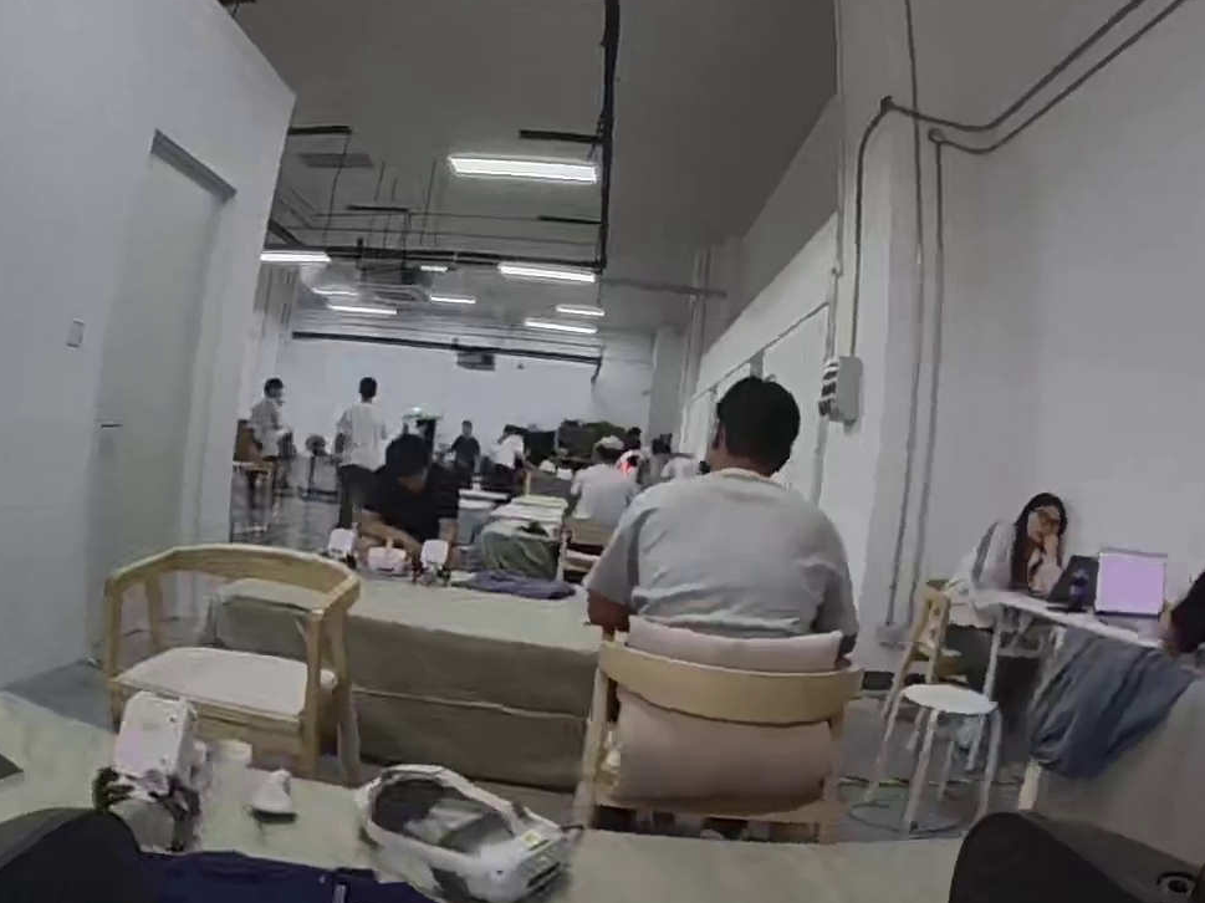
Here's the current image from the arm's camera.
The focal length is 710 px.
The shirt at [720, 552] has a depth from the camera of 134 centimetres.
